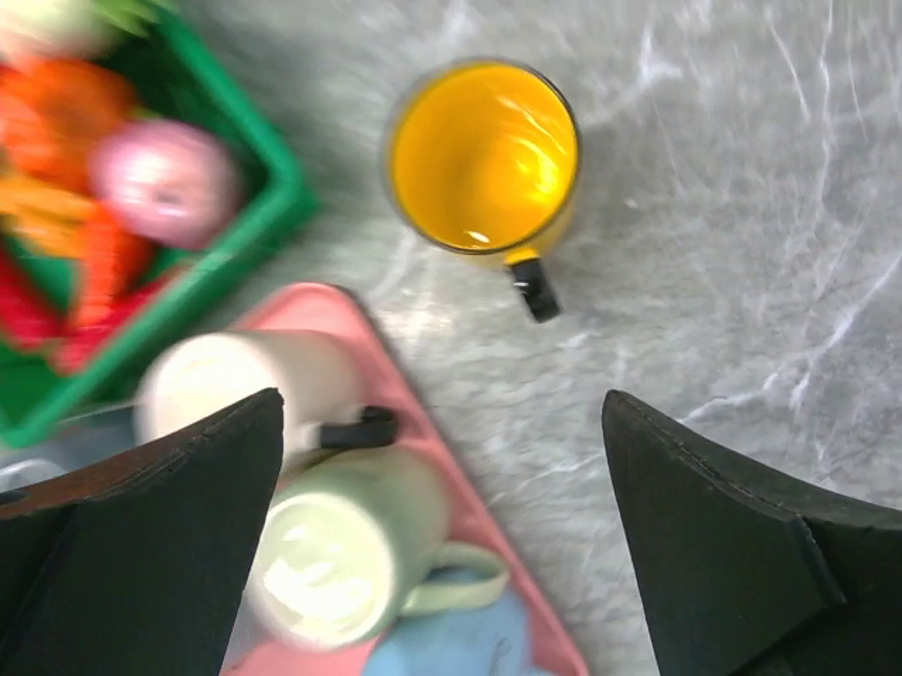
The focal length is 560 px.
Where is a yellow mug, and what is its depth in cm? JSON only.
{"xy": [484, 141], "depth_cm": 31.3}
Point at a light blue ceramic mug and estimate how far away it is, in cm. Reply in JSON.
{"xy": [484, 641], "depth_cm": 26.1}
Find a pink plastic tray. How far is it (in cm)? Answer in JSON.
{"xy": [324, 309], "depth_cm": 34.5}
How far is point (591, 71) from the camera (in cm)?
32.3
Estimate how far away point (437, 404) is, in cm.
33.7
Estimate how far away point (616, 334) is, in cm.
31.8
